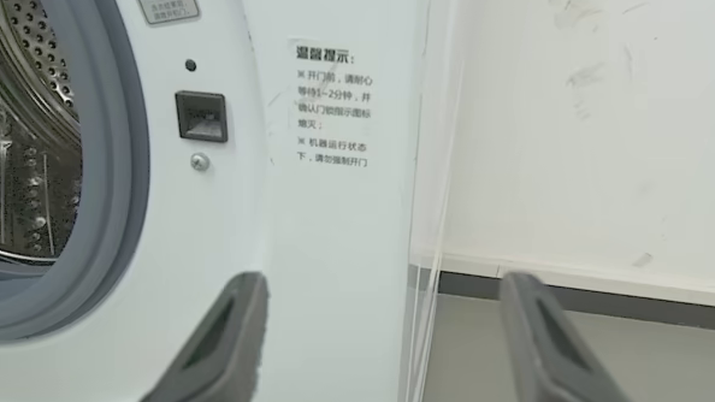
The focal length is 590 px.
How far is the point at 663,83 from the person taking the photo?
0.76 metres

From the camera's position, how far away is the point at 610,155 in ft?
2.66

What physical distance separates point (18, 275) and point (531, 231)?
26.92 inches

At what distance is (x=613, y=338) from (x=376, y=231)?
2.414ft

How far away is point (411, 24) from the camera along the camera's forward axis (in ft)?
0.71

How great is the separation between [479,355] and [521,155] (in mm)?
291

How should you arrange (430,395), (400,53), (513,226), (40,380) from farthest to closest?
(513,226)
(430,395)
(40,380)
(400,53)

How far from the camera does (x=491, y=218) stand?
0.90 metres

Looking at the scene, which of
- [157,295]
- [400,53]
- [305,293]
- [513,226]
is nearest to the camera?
[400,53]

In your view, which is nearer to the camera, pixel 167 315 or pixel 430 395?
pixel 167 315

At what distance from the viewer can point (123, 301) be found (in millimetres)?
335

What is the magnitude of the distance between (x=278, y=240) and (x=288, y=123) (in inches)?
2.19

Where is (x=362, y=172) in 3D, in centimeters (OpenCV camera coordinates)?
(0.2, -1.1, 24.6)

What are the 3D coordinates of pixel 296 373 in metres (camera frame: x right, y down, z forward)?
(-0.032, 0.090, 0.304)

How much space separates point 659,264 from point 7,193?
849 millimetres

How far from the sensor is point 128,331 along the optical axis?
345 millimetres

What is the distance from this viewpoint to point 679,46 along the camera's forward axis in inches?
29.04

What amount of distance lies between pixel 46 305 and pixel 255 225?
0.15 metres

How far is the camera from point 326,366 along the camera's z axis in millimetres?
297

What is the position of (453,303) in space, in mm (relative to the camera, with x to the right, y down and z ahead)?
(152, 165, 937)

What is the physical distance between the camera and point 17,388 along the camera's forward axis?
392 mm

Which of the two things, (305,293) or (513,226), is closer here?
(305,293)

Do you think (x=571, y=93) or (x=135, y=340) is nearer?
(x=135, y=340)
